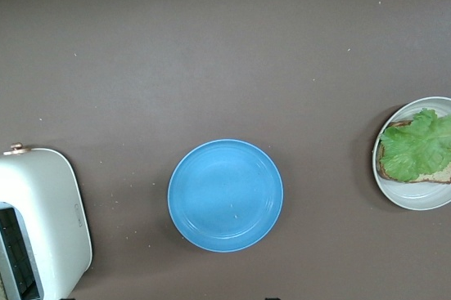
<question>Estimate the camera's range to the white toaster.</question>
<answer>0.388m.</answer>
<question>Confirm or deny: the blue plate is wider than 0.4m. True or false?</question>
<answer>False.</answer>
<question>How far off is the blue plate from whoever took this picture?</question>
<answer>0.555m.</answer>
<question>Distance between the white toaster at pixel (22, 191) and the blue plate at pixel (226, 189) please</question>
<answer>0.316m.</answer>
